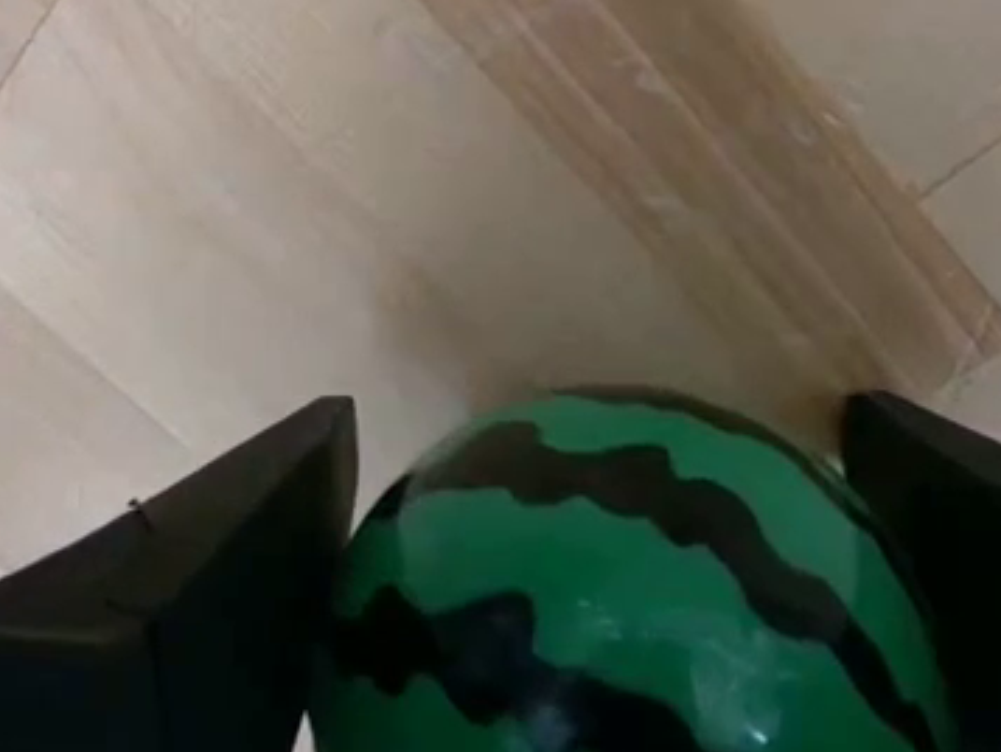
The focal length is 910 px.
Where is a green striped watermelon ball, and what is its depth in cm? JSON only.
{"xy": [626, 604], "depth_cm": 6.5}
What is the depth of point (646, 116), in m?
0.096
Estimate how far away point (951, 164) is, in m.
0.092
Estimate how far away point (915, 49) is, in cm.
8.8
